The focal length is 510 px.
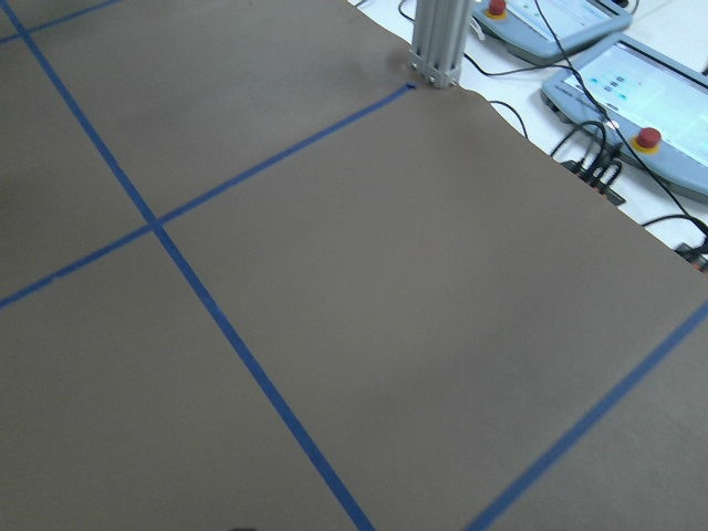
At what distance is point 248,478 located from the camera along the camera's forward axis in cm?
39.3

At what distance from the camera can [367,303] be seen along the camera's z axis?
1.565 ft

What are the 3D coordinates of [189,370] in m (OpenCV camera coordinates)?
(-0.142, 0.091, 0.439)

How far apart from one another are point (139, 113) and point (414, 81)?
336mm

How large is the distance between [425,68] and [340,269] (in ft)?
0.981

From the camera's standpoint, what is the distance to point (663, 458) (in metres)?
0.407

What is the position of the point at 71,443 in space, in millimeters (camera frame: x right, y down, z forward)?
(-225, 142, 404)

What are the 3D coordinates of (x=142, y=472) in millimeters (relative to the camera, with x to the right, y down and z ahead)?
(-164, 161, 394)

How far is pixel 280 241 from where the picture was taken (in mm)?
513

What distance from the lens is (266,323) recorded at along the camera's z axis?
18.26 inches

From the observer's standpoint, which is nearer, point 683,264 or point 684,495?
point 684,495

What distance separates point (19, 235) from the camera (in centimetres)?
51.1

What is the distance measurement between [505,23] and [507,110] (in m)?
0.176

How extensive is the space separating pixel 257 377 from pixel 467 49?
2.209ft

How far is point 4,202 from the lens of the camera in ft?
1.749

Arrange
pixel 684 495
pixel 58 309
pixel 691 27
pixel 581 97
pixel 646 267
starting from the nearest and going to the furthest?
pixel 684 495, pixel 58 309, pixel 646 267, pixel 581 97, pixel 691 27

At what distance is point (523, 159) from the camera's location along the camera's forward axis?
0.578 metres

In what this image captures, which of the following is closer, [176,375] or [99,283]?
[176,375]

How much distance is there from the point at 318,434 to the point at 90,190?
14.04 inches

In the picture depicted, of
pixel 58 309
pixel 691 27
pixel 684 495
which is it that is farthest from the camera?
pixel 691 27

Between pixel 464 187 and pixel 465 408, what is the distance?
243mm

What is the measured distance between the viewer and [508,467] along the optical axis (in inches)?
15.78
